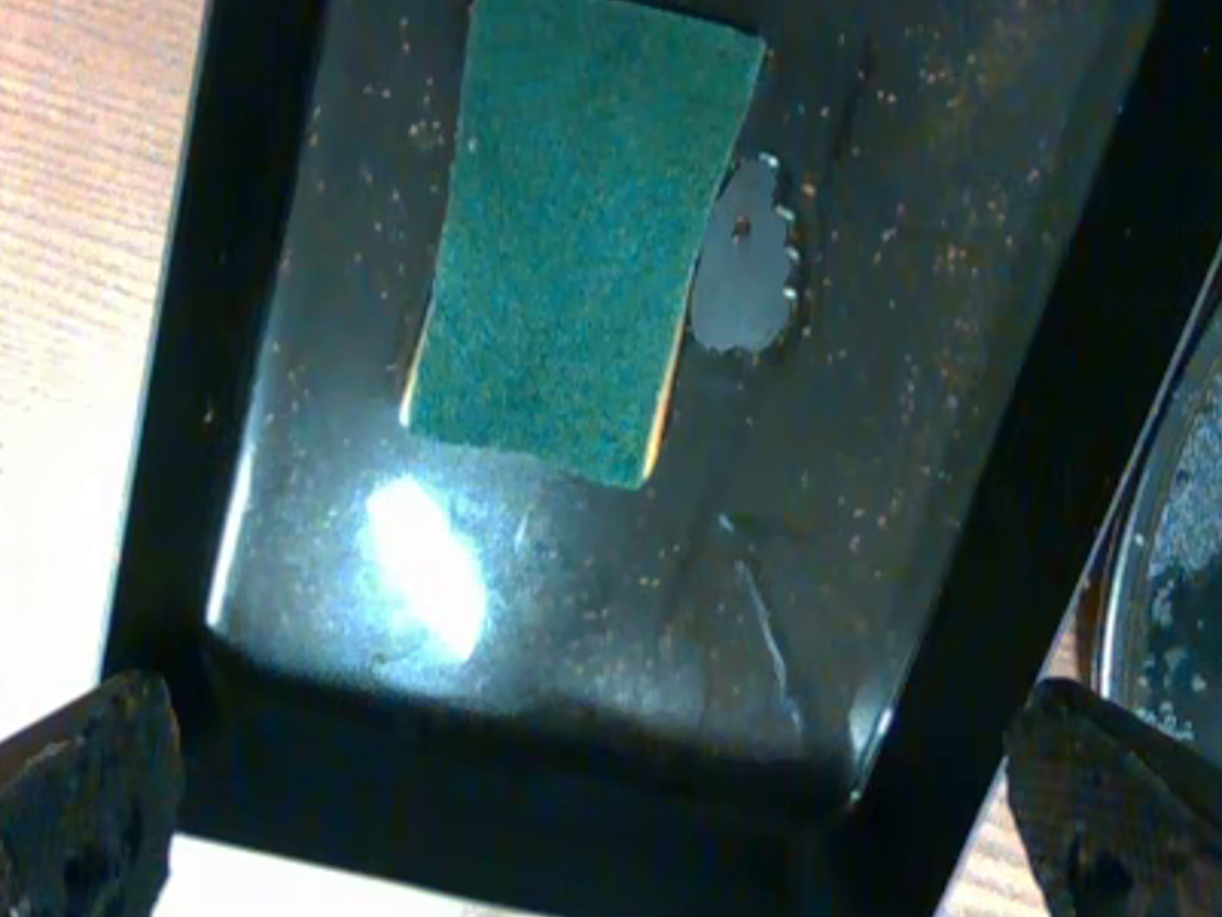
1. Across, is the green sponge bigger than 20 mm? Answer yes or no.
yes
